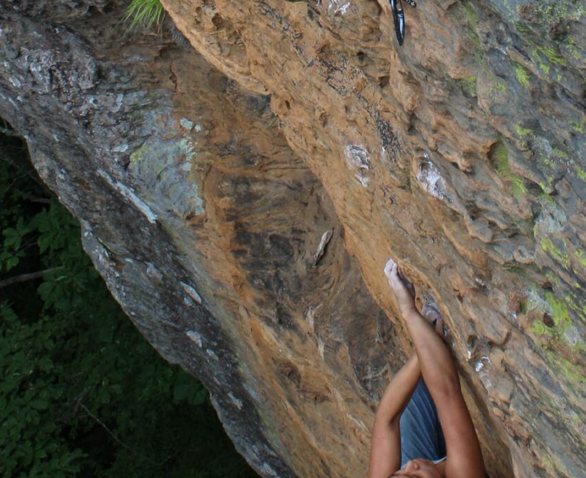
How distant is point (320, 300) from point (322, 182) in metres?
0.79

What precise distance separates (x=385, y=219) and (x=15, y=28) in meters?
2.88

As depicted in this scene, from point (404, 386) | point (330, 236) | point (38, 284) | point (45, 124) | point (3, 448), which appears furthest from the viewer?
point (38, 284)

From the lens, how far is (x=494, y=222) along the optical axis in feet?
9.54

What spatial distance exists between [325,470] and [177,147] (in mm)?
2209

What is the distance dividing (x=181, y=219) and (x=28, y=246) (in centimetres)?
615

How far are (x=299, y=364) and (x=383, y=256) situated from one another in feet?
4.46

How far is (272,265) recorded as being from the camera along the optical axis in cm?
527

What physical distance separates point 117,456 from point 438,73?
31.6 feet

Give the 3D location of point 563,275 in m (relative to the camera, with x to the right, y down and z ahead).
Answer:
(0.76, 0.10, 2.69)

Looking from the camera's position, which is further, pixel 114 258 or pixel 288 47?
pixel 114 258

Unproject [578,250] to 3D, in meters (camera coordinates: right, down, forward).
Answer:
(0.76, 0.03, 2.57)

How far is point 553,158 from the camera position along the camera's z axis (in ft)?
8.43

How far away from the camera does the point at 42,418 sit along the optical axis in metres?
9.87

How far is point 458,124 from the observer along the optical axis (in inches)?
114

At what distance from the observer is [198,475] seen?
11338mm

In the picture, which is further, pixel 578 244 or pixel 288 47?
pixel 288 47

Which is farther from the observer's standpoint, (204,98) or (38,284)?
(38,284)

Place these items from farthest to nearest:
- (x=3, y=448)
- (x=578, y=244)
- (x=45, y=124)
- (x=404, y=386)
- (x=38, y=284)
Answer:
(x=38, y=284) → (x=3, y=448) → (x=45, y=124) → (x=404, y=386) → (x=578, y=244)

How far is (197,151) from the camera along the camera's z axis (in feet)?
17.7

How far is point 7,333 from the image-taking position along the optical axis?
10171 millimetres

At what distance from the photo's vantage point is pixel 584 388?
2.80 m

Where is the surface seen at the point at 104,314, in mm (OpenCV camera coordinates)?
(-2003, 811, 10611)
